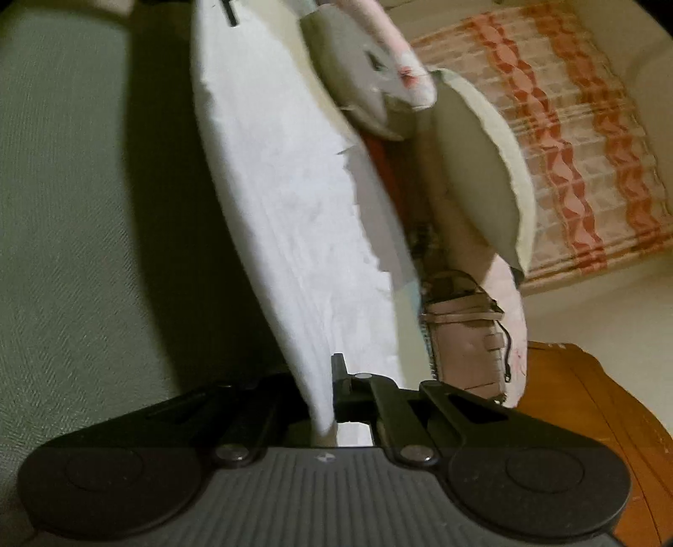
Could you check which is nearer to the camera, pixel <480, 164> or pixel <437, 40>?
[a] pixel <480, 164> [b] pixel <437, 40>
[a] pixel <480, 164>
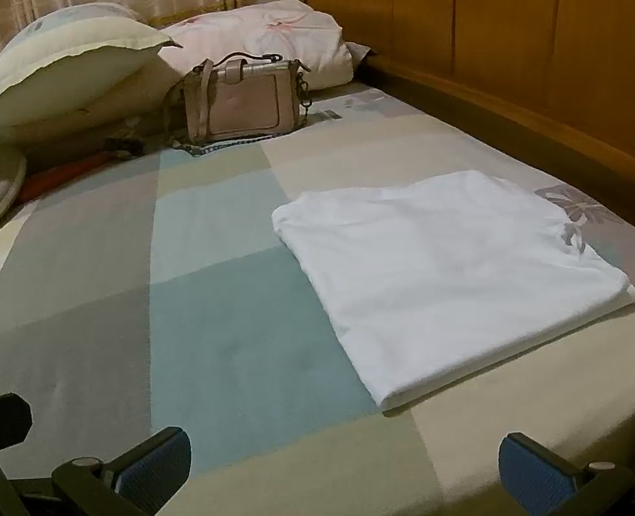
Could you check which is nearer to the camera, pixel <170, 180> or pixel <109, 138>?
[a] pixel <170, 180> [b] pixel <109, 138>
[a] pixel <170, 180>
